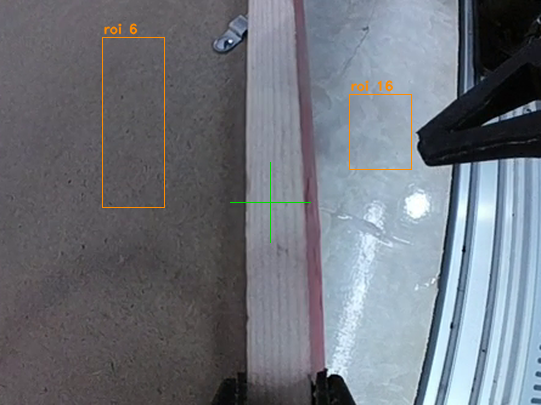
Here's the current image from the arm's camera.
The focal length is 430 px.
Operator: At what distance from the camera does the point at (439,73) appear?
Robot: approximately 14.2 inches
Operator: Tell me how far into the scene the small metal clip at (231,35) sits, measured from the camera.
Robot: approximately 5.6 inches
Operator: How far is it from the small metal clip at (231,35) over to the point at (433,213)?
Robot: approximately 8.8 inches
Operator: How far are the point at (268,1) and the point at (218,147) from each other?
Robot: approximately 2.0 inches
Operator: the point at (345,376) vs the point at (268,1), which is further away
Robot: the point at (345,376)
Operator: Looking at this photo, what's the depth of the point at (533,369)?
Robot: approximately 10.8 inches
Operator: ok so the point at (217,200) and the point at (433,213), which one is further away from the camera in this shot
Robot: the point at (433,213)
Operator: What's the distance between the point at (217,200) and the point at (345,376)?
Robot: approximately 7.3 inches
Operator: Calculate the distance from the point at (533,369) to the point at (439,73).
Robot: approximately 10.6 inches
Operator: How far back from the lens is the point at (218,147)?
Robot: approximately 5.1 inches
